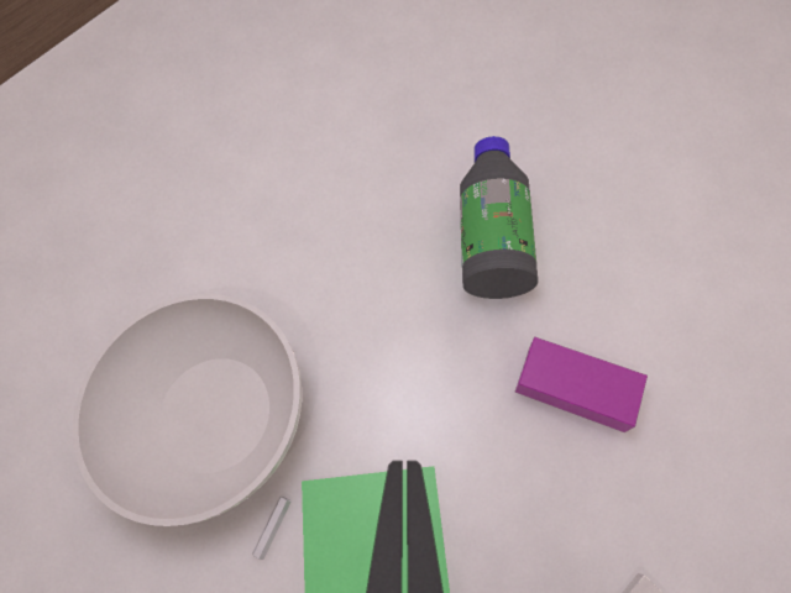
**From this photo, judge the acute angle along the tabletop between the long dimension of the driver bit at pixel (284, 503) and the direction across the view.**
about 66 degrees

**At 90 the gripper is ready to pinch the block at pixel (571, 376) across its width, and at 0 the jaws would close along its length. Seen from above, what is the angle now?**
about 22 degrees

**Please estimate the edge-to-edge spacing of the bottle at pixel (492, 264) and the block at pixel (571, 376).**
about 40 mm

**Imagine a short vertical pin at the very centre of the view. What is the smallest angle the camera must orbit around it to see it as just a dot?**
about 24 degrees

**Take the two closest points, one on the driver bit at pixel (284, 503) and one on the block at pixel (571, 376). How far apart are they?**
about 179 mm

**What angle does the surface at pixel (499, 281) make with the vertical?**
about 0 degrees

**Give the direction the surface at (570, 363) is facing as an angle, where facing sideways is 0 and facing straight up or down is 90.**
about 90 degrees

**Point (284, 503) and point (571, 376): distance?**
about 219 mm

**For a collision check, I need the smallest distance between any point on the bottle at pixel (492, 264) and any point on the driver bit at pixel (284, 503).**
about 199 mm

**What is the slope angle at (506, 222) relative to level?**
about 8 degrees

